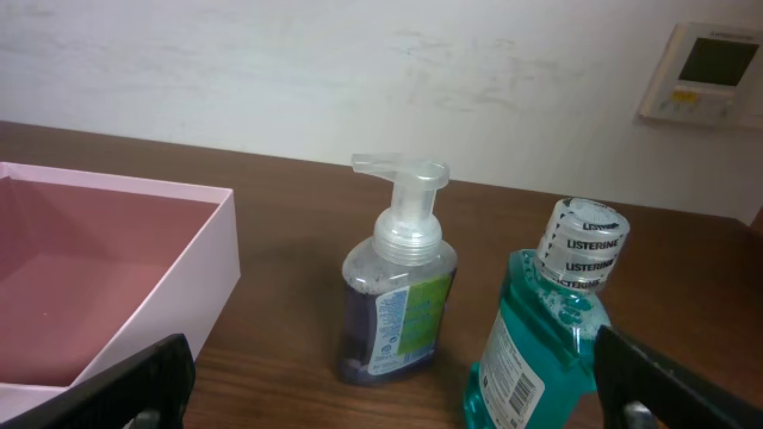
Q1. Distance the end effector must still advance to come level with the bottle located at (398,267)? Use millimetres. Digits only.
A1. 126

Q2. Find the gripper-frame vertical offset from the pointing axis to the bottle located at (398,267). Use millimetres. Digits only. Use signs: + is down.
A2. +55

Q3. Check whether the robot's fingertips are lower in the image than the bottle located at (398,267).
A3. yes

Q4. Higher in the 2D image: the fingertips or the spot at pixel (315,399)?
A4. the fingertips

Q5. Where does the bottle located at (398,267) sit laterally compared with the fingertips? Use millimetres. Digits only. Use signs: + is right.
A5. +12

